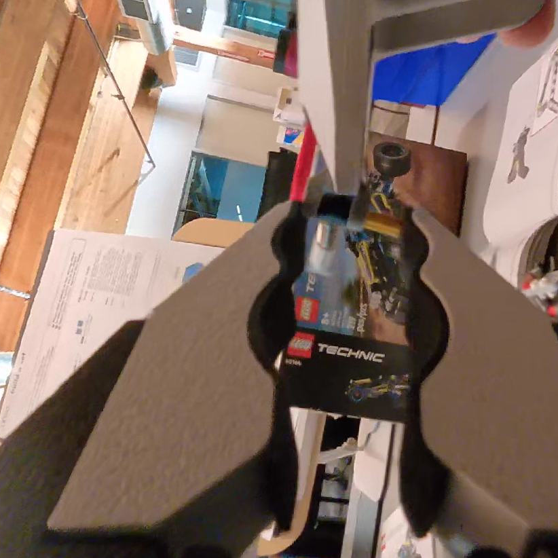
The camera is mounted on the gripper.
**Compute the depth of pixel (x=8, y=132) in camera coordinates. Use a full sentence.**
From the lens, pixel (x=8, y=132) is about 469.3 centimetres away.

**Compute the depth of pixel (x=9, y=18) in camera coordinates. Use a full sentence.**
From the lens, pixel (x=9, y=18) is about 481.7 centimetres away.

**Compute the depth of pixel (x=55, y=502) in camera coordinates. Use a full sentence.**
From the lens, pixel (x=55, y=502) is about 7.1 centimetres away.

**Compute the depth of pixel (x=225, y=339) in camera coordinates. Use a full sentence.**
From the lens, pixel (x=225, y=339) is about 9.3 centimetres away.

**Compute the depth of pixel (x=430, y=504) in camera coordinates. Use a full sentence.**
From the lens, pixel (x=430, y=504) is about 7.1 centimetres away.

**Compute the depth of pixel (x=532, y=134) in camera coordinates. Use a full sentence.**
From the lens, pixel (x=532, y=134) is about 36.0 centimetres away.

